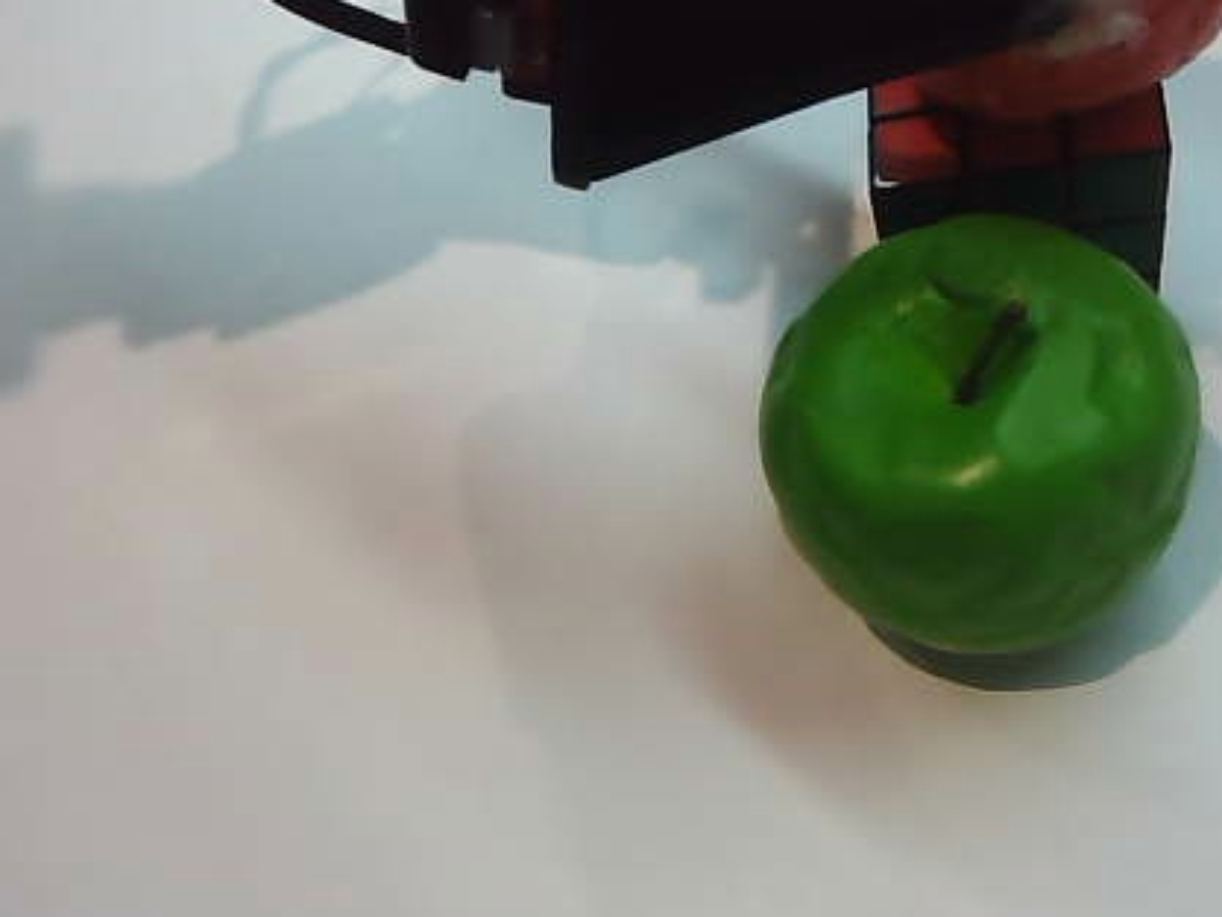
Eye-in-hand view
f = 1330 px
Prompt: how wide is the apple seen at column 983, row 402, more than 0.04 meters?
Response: Yes.

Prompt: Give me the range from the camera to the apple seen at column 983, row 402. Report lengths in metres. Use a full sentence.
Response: From the viewpoint of this photo, the apple seen at column 983, row 402 is 0.228 meters away.

